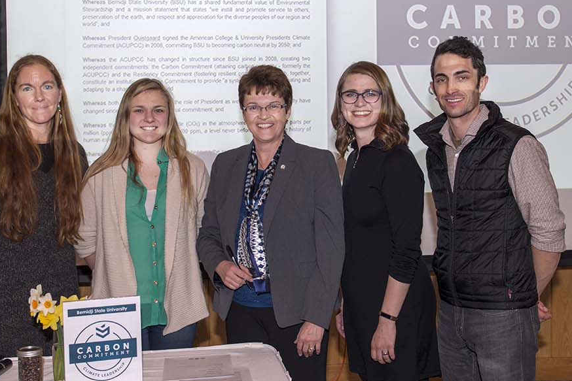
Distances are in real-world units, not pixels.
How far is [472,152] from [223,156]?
0.76 m

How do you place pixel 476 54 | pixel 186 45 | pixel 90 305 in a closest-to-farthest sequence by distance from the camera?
pixel 90 305, pixel 476 54, pixel 186 45

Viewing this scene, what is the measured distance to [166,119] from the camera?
222cm

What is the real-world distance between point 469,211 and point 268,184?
0.59 metres

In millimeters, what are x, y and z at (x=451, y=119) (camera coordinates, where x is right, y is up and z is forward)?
(475, 203, 2078)

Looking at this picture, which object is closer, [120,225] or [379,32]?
[120,225]

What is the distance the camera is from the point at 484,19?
3.58 meters

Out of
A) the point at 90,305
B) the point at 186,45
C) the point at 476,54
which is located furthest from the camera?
the point at 186,45

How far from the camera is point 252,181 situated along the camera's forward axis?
2182 millimetres

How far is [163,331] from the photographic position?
2.16 metres

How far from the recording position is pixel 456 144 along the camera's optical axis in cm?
209

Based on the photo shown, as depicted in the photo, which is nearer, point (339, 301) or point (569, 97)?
point (339, 301)

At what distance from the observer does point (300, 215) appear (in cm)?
209

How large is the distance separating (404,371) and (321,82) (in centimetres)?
170

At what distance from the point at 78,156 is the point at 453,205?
45.2 inches

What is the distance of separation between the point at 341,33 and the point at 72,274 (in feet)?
6.07

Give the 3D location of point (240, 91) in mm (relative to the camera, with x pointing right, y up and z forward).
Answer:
(-138, 302, 2180)

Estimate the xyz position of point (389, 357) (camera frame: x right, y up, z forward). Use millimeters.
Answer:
(300, -484, 2091)

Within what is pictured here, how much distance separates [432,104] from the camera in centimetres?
356

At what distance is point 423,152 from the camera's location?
3.56 m

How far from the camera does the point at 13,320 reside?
2.13 m

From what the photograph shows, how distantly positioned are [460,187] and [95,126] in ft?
6.11
